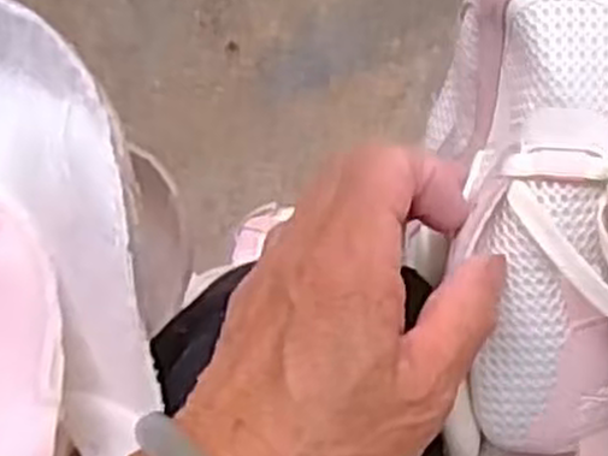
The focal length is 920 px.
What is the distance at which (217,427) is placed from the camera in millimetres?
263

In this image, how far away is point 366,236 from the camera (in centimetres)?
27.0

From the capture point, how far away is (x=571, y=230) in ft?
0.964

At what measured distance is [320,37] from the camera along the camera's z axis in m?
0.772

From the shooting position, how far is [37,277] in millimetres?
384

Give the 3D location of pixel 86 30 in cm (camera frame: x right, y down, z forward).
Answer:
(-16.3, -16.0, 82.6)

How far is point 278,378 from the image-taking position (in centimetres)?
26.2

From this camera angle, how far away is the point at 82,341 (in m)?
0.391

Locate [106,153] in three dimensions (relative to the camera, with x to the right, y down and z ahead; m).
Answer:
(-0.064, -0.027, 0.359)

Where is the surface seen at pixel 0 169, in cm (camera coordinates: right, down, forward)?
(-10.6, -2.2, 39.1)

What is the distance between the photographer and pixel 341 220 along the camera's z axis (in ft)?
0.893

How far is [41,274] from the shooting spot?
0.383 metres
